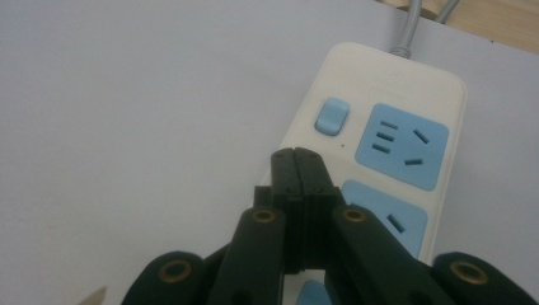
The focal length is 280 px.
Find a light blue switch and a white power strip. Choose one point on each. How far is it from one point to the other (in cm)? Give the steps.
Light blue switch: at (333, 112), depth ≈ 13.1 cm
White power strip: at (379, 118), depth ≈ 12.9 cm
Gap across the image ≈ 2.1 cm
Depth gap = 13.1 - 12.9 = 0.2 cm
Total distance = √(gap across the image² + depth gap²) = √(2.1² + 0.2²) = 2.1 cm
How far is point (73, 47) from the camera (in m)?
0.197
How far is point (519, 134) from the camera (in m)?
0.158
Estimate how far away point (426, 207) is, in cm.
11.1
